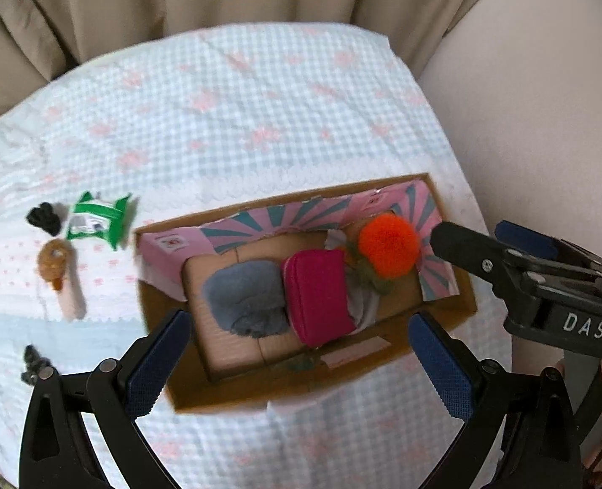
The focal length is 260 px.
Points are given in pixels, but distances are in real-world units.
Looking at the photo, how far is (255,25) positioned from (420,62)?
46.7 cm

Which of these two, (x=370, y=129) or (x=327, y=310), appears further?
(x=370, y=129)

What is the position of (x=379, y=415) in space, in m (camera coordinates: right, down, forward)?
(0.101, 0.222, 0.272)

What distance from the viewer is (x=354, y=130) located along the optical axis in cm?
40.3

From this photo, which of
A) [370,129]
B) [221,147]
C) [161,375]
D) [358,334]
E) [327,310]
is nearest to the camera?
[161,375]

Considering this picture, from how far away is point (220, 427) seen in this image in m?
0.245

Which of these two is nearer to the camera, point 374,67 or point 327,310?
point 327,310

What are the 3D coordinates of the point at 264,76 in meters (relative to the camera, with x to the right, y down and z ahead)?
(-0.064, -0.298, 0.389)

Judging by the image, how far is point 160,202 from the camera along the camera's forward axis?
315 millimetres

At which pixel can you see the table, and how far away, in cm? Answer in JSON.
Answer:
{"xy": [224, 119], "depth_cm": 36.4}

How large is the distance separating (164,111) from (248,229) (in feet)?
0.899

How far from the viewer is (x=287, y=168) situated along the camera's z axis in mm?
362

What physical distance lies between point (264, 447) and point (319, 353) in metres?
0.145

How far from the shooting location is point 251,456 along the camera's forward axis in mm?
237

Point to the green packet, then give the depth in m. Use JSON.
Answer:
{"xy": [98, 219], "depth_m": 0.272}

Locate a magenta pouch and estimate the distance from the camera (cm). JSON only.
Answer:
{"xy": [319, 299], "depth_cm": 24.9}

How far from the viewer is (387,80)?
0.444 metres

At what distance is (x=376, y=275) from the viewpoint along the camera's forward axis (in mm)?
286

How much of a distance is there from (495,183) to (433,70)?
14.01 inches

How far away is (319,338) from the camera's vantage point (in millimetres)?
245
